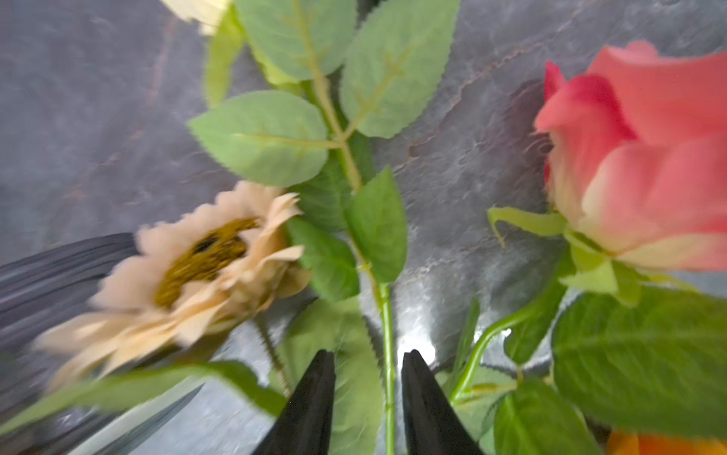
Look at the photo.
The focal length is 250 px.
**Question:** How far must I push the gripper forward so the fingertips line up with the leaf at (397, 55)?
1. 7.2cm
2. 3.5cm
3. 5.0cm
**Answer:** 2.

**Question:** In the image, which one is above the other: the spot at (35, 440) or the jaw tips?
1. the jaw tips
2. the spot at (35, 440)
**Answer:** 1.

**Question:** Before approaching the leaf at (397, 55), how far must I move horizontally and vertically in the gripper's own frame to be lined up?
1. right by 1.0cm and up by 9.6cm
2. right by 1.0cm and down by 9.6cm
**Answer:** 1.

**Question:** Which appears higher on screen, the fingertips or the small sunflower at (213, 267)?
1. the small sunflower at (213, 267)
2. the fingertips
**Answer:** 1.

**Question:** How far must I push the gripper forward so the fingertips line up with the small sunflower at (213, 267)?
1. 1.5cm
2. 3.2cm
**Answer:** 1.

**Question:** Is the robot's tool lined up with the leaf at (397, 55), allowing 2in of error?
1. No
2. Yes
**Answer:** 1.

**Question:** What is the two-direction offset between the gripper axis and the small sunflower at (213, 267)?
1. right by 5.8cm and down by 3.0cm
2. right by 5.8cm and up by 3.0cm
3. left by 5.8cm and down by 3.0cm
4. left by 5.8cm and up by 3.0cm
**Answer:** 4.

